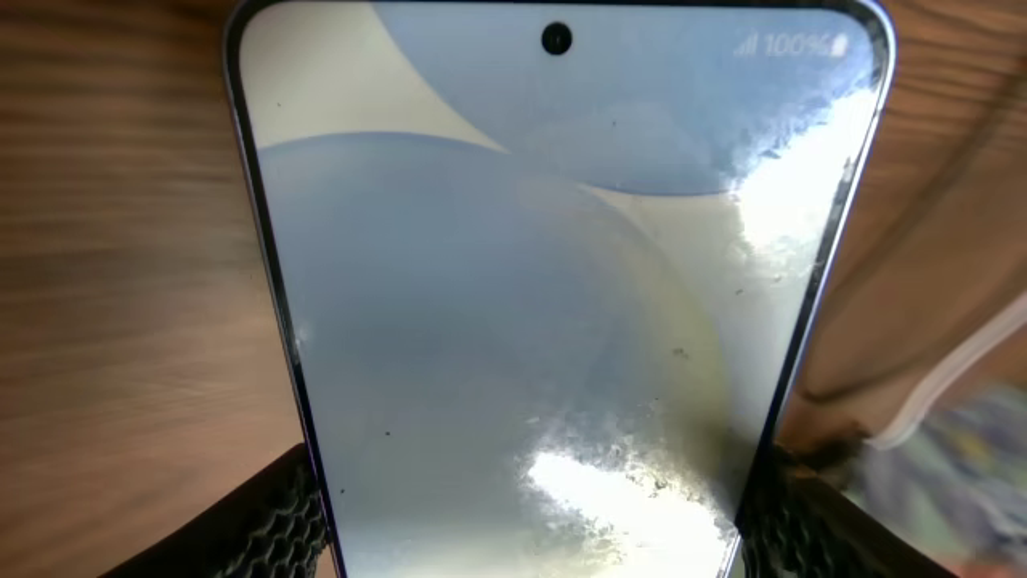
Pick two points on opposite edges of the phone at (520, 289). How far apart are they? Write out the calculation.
Actual size: about 7.9 cm
Endpoints: (271, 289), (820, 289)
Size in pixels = 820 - 271 = 549 px
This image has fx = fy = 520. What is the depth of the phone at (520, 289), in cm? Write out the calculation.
Depth = focal length * actual size / size in pixels = 520 * 7.9 / 549 = 7.5 cm
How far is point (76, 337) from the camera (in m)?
0.133
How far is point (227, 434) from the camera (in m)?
0.176
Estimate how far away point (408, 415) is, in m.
0.085
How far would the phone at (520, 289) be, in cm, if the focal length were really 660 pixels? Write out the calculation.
Depth = focal length * actual size / size in pixels = 660 * 7.9 / 549 = 9.5 cm
